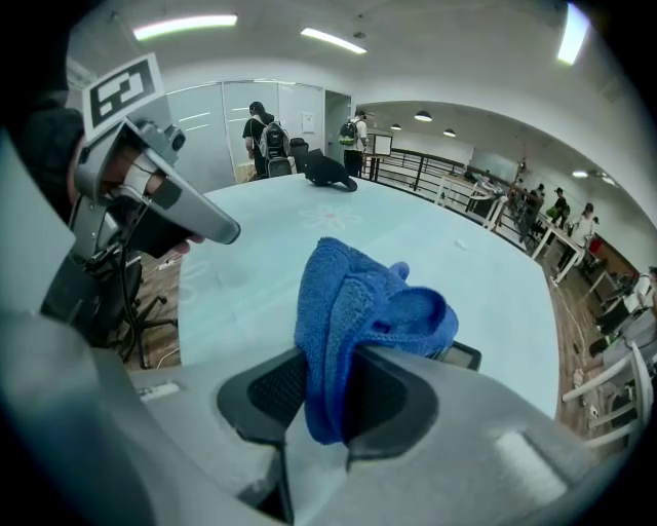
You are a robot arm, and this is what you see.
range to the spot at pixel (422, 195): 2.97 metres
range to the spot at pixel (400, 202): 0.48 metres
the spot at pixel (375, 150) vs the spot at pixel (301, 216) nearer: the spot at pixel (301, 216)
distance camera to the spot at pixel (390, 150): 2.60 metres
